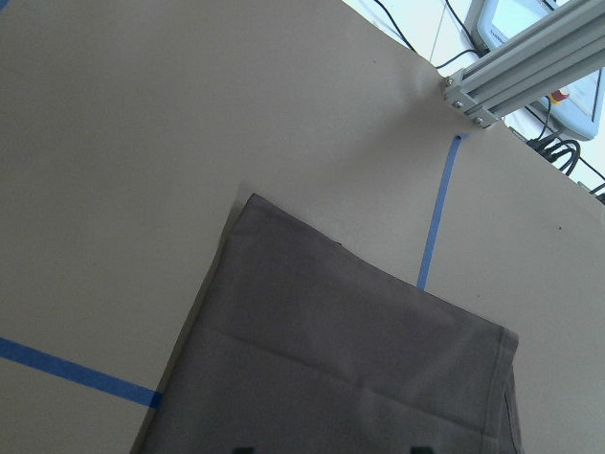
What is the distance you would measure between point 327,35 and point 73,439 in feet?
1.290

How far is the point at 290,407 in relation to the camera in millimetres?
338

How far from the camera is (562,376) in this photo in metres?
0.494

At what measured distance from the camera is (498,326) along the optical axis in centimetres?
46.2

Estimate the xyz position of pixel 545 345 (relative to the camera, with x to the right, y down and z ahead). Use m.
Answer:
(0.269, 0.131, 0.491)

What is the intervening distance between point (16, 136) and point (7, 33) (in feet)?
0.244

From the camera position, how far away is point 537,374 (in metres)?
0.476

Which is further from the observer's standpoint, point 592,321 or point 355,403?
point 592,321

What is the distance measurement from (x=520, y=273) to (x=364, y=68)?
0.283 m

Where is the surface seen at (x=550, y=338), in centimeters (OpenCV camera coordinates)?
(27.9, 12.5, 49.9)

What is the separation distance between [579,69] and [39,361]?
482 mm

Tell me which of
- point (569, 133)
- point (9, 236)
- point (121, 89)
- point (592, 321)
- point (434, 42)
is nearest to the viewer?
point (9, 236)

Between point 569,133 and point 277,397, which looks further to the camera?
point 569,133

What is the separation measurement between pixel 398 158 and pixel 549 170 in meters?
0.249

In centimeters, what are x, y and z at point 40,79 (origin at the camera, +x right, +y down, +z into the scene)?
(-18.0, -10.2, 30.5)

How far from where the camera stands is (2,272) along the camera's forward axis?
10.67 inches

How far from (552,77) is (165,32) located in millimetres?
350

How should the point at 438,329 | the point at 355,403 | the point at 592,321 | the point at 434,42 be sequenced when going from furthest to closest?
the point at 434,42, the point at 592,321, the point at 438,329, the point at 355,403

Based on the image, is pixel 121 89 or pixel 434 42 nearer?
pixel 121 89

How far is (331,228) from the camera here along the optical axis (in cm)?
39.2

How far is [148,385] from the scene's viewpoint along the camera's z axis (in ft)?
0.970

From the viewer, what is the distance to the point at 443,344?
0.422 metres

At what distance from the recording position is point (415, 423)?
0.388m
